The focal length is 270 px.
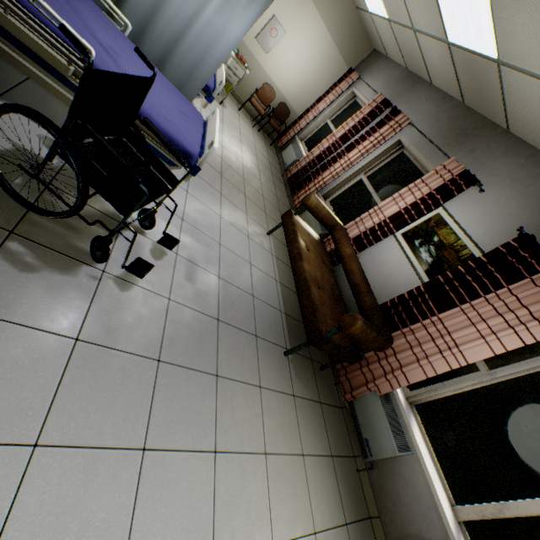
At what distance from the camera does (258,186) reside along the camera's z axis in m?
5.11

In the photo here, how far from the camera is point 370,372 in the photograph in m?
3.18

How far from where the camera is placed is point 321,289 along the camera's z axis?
10.9 ft

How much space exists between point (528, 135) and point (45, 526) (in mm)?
5152

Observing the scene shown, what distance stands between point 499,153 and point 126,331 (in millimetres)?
4630

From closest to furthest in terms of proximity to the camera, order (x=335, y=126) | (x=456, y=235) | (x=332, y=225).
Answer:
(x=456, y=235), (x=332, y=225), (x=335, y=126)

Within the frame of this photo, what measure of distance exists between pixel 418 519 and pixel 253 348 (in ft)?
7.02

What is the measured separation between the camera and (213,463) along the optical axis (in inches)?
68.4

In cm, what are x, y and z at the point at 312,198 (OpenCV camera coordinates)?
(60, -100, 380)

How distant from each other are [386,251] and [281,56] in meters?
5.82

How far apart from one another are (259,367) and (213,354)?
21.6 inches

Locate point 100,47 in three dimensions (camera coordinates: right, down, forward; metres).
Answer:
(-1.25, -1.64, 1.99)

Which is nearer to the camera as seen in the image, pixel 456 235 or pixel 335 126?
pixel 456 235

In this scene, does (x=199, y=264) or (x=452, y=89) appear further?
(x=452, y=89)

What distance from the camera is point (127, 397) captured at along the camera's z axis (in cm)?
154

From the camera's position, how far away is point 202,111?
482cm

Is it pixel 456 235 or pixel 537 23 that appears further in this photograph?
pixel 456 235

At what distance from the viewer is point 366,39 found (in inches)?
257

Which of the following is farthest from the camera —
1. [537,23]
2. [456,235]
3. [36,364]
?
[456,235]

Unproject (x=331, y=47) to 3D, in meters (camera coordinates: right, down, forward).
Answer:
(1.49, -5.42, 6.58)

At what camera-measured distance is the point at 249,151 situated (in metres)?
5.77

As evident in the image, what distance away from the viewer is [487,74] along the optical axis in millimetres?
3189

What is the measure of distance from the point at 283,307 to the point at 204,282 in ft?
4.14
